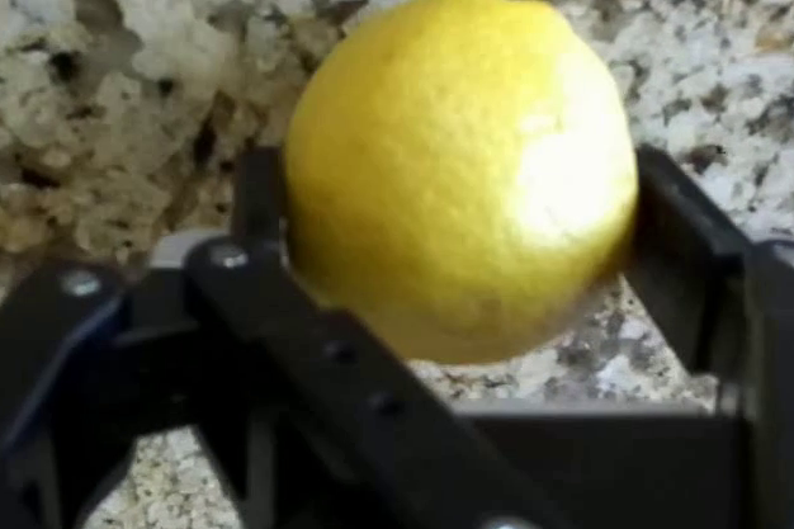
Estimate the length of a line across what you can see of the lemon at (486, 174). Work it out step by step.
Actual size: about 5.4 cm
Edge pixels: (288, 191), (635, 162)
Apparent size = sqrt((635 - 288)^2 + (191 - 162)^2) = 348 px
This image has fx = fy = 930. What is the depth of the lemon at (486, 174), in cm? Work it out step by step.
Depth = focal length * actual size / apparent size = 930 * 5.4 / 348 = 14.4 cm
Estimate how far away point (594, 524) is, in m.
0.08
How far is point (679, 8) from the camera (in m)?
0.19
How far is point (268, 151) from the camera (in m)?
0.16
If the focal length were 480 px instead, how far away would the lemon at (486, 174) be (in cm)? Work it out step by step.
Depth = focal length * actual size / apparent size = 480 * 5.4 / 348 = 7.4 cm
